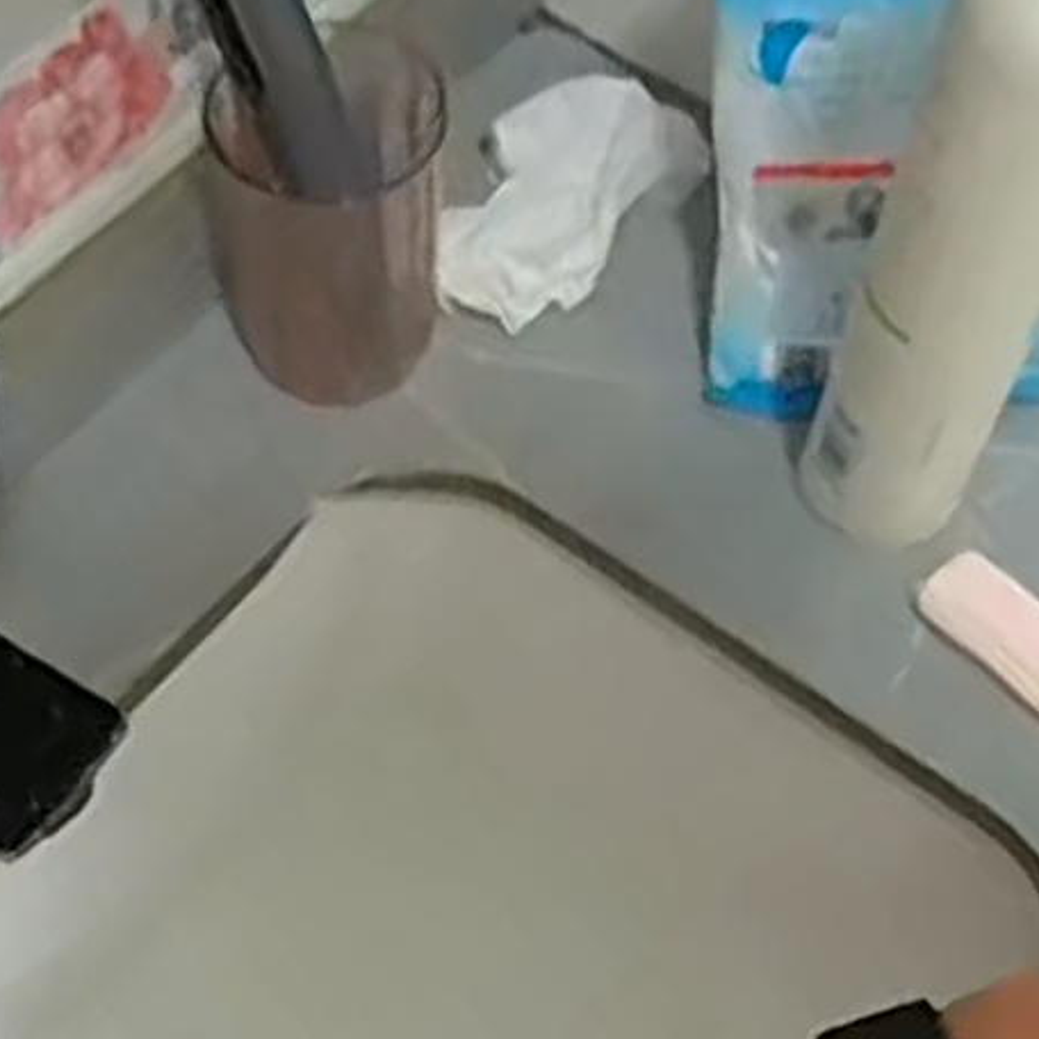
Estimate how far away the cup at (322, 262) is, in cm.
57.1
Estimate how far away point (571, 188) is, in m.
0.606
